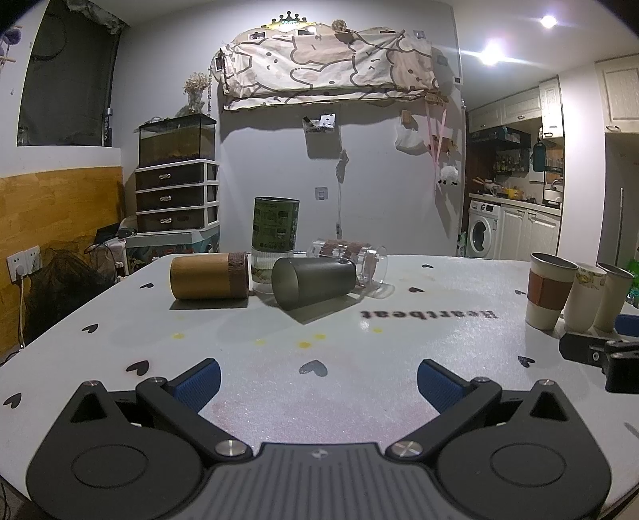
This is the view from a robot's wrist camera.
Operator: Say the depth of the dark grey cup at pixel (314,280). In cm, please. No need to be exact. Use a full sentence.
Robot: In this image, the depth of the dark grey cup at pixel (314,280) is roughly 40 centimeters.
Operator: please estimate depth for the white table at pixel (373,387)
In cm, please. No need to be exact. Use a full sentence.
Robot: The white table sits 27 centimeters from the camera.
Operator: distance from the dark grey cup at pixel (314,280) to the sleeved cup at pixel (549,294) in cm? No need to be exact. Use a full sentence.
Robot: The vector from the dark grey cup at pixel (314,280) to the sleeved cup at pixel (549,294) has a length of 34 centimeters.
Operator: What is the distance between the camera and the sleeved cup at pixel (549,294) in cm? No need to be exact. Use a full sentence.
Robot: The camera depth at the sleeved cup at pixel (549,294) is 33 centimeters.
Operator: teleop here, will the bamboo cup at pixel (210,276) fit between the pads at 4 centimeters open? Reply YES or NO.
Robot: NO.
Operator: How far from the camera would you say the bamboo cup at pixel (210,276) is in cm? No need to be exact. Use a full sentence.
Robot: Measured from the camera, the bamboo cup at pixel (210,276) is 42 centimeters away.
